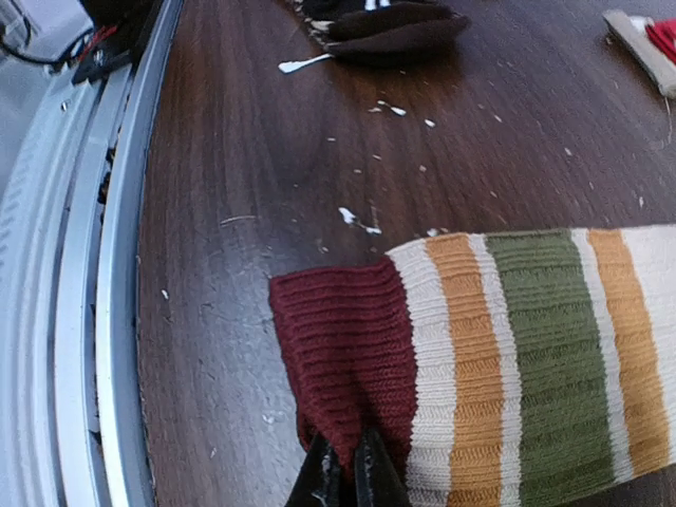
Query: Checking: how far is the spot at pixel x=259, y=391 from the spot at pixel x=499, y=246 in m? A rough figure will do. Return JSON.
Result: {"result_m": 0.09}
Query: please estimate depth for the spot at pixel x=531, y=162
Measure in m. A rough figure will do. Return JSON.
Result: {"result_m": 0.13}
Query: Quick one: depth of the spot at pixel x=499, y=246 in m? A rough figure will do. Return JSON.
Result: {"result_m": 0.11}
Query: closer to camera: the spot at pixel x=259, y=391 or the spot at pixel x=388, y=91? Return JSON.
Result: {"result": "spot at pixel x=259, y=391"}
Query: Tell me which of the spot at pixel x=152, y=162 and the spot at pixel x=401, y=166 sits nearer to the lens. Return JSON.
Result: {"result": "spot at pixel x=401, y=166"}
